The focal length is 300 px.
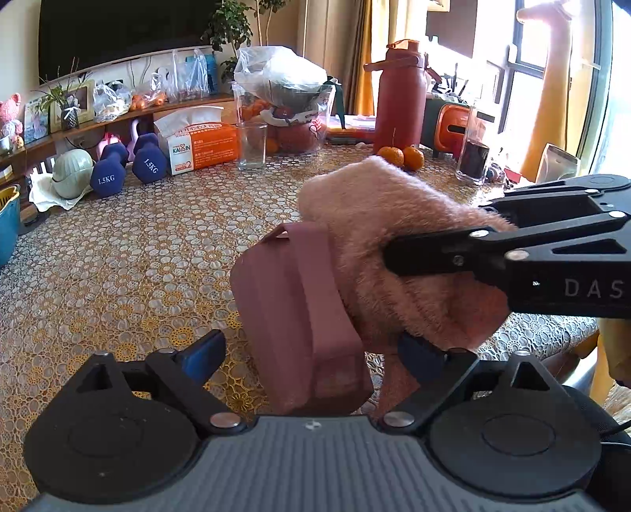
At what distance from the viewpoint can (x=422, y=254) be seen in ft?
0.410

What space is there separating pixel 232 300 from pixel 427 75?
576 millimetres

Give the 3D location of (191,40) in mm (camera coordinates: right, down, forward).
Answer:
(-711, -1315, 1272)

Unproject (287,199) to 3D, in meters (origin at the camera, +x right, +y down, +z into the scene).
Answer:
(-0.033, -0.086, 0.396)

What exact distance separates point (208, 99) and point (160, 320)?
1.626 metres

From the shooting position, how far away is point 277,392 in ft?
0.433

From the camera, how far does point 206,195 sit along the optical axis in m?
0.401

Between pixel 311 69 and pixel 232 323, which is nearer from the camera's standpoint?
pixel 232 323

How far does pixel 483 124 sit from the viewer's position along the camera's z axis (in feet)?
1.449

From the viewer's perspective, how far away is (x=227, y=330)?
21.6 cm

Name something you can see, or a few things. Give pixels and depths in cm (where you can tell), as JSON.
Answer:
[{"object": "empty glass", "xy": [252, 146]}, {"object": "red flask", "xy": [400, 95], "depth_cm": 48.8}, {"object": "fluffy pink towel", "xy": [369, 253], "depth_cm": 14.0}, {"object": "table", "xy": [118, 268], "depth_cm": 26.2}, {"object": "purple container", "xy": [300, 319], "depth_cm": 13.4}, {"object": "orange tissue box", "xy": [205, 146], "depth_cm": 46.2}]

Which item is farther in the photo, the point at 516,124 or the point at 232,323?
the point at 516,124

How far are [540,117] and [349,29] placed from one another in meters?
1.171

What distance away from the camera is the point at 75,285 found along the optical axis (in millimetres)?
235

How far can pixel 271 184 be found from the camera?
0.438m

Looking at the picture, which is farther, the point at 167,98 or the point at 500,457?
the point at 167,98

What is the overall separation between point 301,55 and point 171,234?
169.4 cm

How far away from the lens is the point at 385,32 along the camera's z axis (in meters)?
1.251
